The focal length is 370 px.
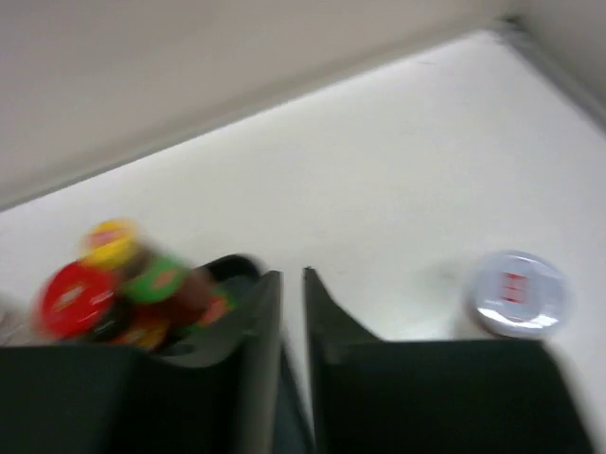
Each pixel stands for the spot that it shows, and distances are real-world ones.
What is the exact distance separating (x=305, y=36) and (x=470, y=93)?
23.5 centimetres

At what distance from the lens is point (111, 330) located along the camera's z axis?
0.967ft

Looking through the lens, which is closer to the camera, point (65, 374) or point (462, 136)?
point (65, 374)

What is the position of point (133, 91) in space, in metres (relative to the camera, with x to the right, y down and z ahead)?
(-0.241, -0.196, 0.521)

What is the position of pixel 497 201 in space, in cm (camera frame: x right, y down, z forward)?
(20.9, -3.1, 40.0)

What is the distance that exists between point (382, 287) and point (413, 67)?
0.35 meters

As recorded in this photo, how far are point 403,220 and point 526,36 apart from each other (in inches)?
14.19

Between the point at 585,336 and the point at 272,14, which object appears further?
the point at 272,14

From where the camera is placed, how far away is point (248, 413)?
7.1 centimetres

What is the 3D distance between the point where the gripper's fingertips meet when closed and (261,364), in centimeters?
6.0

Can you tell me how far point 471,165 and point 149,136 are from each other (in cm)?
47.5

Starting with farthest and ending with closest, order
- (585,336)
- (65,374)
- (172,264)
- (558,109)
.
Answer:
1. (558,109)
2. (585,336)
3. (172,264)
4. (65,374)

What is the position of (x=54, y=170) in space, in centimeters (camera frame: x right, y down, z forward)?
(-41.4, -9.9, 61.0)

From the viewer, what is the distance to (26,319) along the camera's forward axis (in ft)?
1.54

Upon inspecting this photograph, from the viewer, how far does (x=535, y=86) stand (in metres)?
0.47

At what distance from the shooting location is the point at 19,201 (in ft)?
1.97

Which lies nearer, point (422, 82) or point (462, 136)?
point (462, 136)

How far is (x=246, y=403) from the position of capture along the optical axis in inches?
2.77

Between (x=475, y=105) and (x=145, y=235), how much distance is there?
0.47 metres

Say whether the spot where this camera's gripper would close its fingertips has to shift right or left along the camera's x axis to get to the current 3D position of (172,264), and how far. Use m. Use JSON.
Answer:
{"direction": "left", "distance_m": 0.089}

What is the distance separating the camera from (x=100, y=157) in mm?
605

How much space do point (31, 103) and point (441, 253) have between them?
1.855ft

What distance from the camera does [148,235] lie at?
49.4cm

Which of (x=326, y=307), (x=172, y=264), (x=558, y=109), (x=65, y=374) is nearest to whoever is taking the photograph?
(x=65, y=374)

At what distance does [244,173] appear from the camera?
20.14 inches

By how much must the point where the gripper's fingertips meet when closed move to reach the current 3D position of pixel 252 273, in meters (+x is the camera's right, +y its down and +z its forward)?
(-0.054, 0.030, 0.275)

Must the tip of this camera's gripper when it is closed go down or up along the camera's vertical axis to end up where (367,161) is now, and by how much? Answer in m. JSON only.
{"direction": "up", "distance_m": 0.107}
